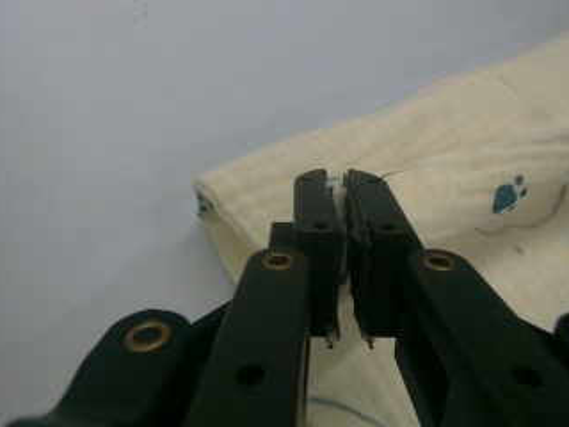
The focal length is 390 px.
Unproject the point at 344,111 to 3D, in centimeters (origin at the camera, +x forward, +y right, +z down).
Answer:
(19.9, 3.1, -5.3)

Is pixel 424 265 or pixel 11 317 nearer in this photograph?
pixel 424 265

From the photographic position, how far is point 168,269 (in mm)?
151

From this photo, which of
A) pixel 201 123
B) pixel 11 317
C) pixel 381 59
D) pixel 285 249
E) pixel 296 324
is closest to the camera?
pixel 296 324

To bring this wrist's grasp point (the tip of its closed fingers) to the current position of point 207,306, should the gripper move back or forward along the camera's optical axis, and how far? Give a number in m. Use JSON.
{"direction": "forward", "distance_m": 0.034}

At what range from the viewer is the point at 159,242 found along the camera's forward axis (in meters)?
0.157

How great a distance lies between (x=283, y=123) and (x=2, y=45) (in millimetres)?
154

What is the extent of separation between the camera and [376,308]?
8.3cm

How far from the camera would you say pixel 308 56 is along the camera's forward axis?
0.220 metres

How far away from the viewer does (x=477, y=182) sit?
0.436ft

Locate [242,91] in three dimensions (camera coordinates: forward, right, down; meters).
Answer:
(0.203, -0.021, -0.063)

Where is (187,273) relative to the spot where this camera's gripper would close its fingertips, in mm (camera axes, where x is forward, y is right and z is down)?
(41, -55, 21)

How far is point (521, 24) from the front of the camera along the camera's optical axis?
24.3cm

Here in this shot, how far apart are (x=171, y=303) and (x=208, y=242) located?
0.027 m

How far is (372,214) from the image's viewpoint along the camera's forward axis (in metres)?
0.086

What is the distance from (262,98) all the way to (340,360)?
137 millimetres

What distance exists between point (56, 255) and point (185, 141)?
0.072 m

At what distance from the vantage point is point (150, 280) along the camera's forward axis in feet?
0.489

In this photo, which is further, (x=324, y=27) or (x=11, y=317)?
(x=324, y=27)

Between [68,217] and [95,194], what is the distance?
0.014 meters

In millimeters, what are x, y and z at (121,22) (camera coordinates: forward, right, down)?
(227, -93, -110)

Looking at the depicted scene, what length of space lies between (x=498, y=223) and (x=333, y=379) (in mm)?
98

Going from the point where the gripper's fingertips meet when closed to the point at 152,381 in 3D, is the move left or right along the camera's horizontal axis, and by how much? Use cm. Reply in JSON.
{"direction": "left", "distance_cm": 3.5}

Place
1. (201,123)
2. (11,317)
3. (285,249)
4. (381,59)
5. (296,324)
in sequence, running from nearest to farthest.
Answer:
1. (296,324)
2. (285,249)
3. (11,317)
4. (201,123)
5. (381,59)

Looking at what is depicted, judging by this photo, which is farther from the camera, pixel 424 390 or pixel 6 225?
pixel 6 225

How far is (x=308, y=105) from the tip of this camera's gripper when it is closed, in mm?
106

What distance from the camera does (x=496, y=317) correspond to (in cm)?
5.9
